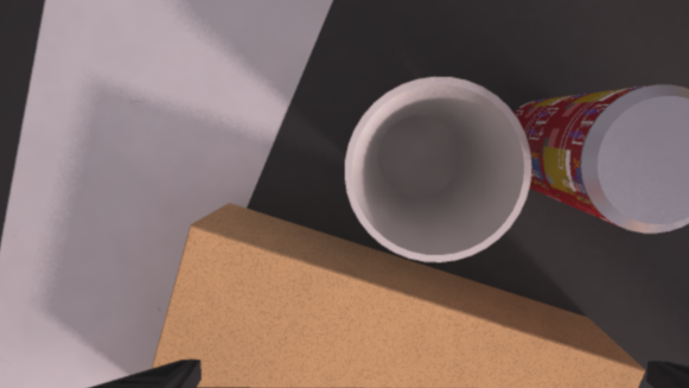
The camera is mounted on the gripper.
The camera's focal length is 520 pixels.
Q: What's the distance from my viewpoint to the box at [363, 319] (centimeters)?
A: 25.9 cm
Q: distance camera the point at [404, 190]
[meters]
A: 0.316 m
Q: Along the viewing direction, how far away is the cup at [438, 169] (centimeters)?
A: 31.4 cm
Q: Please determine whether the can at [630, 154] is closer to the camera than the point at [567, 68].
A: yes
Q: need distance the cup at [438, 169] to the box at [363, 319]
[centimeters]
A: 10.6 cm
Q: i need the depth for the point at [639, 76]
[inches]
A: 12.0 in
